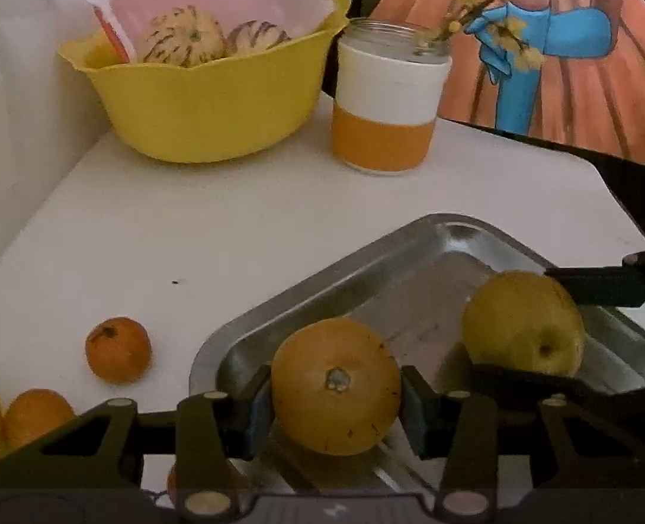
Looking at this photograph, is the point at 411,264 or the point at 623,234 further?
the point at 623,234

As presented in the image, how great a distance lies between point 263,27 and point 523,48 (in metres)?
0.16

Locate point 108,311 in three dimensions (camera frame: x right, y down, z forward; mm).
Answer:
(-108, 24, 203)

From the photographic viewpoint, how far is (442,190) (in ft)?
1.04

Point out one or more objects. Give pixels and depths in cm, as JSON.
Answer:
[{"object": "white table", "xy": [215, 226], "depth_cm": 26.0}, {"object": "mandarin", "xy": [117, 350], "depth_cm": 16.2}, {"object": "yellow bowl", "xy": [209, 119], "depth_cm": 25.9}, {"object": "tray", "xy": [427, 237], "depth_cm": 25.1}]

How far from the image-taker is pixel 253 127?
11.04 inches

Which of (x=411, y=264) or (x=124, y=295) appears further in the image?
(x=411, y=264)

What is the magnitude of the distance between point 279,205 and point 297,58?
9.5 cm

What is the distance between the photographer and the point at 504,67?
0.59 metres

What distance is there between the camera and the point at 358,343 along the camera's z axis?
13.6 cm

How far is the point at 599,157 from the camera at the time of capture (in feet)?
2.21

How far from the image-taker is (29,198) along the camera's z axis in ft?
0.82

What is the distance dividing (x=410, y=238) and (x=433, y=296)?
0.04 m

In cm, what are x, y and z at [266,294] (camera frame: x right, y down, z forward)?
(-2.8, 1.7, 22.3)

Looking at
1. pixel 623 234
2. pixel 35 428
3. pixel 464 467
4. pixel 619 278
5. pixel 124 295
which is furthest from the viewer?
pixel 623 234

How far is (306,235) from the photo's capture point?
0.26m

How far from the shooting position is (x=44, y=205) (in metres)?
0.26

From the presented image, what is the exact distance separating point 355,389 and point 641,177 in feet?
2.83
